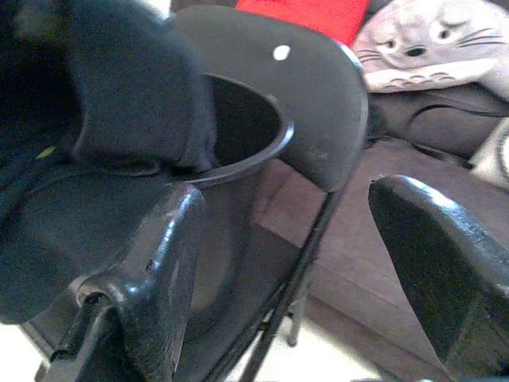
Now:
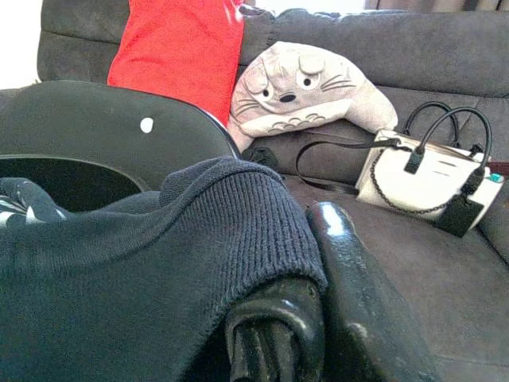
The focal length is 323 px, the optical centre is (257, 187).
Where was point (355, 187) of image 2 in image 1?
[470, 161]
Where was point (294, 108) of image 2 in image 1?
[420, 64]
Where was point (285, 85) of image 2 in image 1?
[418, 36]
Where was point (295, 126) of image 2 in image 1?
[415, 85]
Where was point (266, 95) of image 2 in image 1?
[391, 46]
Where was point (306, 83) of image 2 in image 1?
[443, 35]
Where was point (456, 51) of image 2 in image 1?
out of view
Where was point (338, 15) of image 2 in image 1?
out of view
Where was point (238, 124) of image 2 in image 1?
hidden
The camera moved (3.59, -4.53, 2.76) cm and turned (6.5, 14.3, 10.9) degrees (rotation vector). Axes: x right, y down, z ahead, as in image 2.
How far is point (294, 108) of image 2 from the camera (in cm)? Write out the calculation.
Same point in image 1: (420, 64)
Lens distortion: small
With the camera's turn undone = (420, 64) rotated by (-6.5, -14.3, -10.9) degrees = (306, 94)
Shift in y = 94 − 108 = -14 px
Pixels from centre = 94 − 187 = -93 px
Depth = (focal length × move down − pixels from centre × move ahead) / shift = (323 × (-4.53) − (-93) × 2.76) / (-14) = (-1463.19 − (-256.68)) / (-14) = -1206.51 / (-14) = 86.2 cm
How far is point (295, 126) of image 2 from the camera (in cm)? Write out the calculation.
Same point in image 1: (415, 85)
Lens distortion: small
With the camera's turn undone = (415, 85) rotated by (-6.5, -14.3, -10.9) degrees = (306, 112)
Shift in y = 112 − 126 = -14 px
Pixels from centre = 112 − 187 = -75 px
Depth = (focal length × move down − pixels from centre × move ahead) / shift = (323 × (-4.53) − (-75) × 2.76) / (-14) = (-1463.19 − (-207)) / (-14) = -1256.19 / (-14) = 89.7 cm
